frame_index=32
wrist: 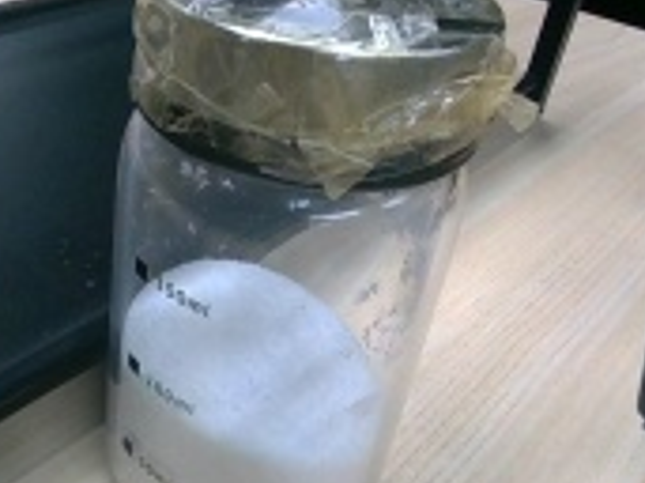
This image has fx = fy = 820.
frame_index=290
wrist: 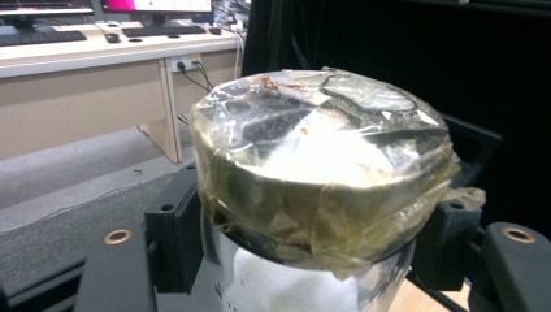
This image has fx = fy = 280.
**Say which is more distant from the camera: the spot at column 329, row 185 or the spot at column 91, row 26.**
the spot at column 91, row 26

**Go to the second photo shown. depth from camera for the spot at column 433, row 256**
8.1 cm

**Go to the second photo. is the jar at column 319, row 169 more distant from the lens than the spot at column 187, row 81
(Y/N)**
N

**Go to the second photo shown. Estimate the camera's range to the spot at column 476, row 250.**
7.3 cm

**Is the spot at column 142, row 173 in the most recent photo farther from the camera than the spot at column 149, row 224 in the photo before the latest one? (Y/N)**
Y

